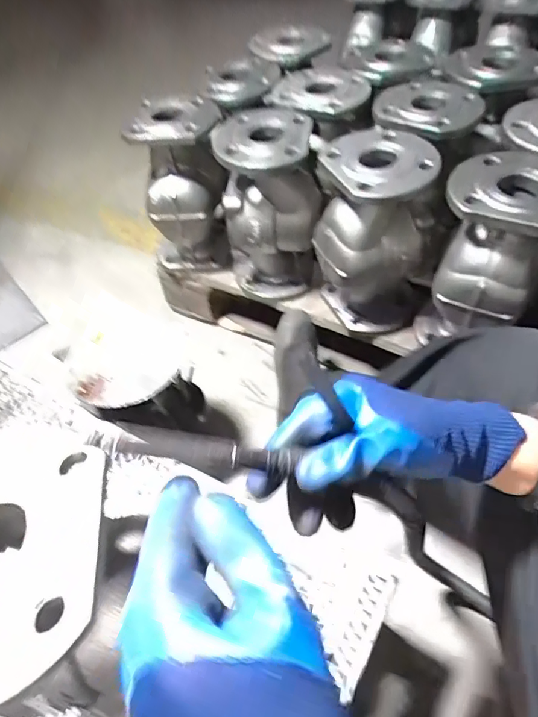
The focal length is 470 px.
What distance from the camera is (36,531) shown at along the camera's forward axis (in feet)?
0.904

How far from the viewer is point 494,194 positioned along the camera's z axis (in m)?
0.547

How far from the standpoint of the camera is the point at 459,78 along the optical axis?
2.354ft

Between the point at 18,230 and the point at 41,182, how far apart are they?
0.940 feet

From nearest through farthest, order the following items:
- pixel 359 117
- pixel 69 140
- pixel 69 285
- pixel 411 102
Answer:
1. pixel 411 102
2. pixel 359 117
3. pixel 69 285
4. pixel 69 140

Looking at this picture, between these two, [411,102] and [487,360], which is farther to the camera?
[411,102]

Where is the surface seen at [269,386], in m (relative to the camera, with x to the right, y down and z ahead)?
(0.001, 0.056, 0.946)

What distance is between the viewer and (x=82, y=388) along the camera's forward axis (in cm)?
64.1

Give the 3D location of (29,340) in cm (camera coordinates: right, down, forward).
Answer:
(-52.9, -4.1, 104.1)

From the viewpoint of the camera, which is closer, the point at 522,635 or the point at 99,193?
the point at 522,635

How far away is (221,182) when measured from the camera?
2.720ft

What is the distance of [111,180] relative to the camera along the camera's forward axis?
4.755 ft

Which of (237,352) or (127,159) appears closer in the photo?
(237,352)

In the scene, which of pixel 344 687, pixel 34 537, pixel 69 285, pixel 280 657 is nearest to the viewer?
pixel 280 657

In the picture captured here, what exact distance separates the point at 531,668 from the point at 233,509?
12.07 inches

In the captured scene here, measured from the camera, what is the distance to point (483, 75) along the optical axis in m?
0.733

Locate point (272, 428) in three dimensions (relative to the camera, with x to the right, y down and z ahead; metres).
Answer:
(0.006, 0.129, 0.873)

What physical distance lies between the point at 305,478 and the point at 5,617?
0.178 m

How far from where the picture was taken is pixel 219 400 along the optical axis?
913mm

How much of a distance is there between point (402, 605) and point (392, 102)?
744 millimetres

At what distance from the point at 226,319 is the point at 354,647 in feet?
2.299

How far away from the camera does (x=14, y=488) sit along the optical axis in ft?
0.963

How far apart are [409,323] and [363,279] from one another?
0.152 meters
